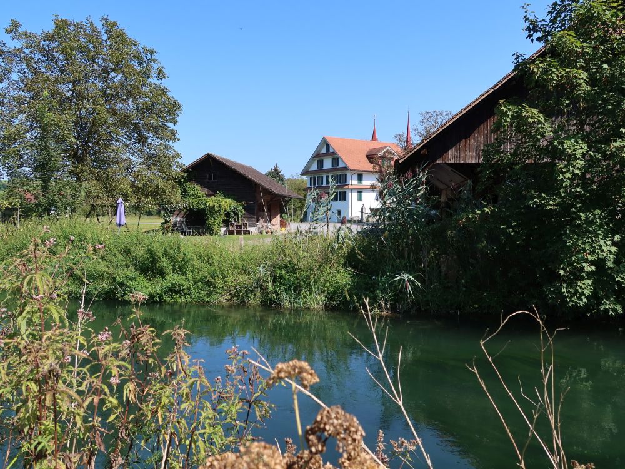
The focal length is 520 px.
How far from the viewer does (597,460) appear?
562 centimetres

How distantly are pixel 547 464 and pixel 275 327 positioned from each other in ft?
24.8

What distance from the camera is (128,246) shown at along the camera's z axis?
16.2 metres

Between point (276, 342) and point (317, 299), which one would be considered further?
point (317, 299)

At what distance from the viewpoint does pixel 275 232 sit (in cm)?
1541

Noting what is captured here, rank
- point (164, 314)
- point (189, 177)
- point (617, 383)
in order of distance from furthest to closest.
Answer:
point (189, 177), point (164, 314), point (617, 383)

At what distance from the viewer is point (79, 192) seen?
2114 cm

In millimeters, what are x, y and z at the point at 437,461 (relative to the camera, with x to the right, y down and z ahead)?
(1333, 2422, 5594)

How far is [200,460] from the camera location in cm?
312

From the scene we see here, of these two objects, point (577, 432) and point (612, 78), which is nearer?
point (577, 432)

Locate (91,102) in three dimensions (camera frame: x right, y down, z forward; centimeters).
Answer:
(-1201, -715, 2845)

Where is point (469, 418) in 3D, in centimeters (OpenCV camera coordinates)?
(205, 240, 682)

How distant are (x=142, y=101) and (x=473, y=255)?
2336 cm

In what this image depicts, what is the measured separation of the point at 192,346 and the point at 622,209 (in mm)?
8819

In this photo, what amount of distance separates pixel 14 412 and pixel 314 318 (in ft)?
27.4

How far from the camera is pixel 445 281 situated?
13.6 metres

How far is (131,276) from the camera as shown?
1550cm

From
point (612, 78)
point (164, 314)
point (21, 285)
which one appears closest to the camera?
point (21, 285)

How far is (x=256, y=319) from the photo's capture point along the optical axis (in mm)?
13242

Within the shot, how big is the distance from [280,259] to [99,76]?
20748 millimetres

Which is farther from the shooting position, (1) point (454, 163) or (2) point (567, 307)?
(1) point (454, 163)

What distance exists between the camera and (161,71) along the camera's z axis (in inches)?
1271

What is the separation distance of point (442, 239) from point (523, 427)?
7535 mm
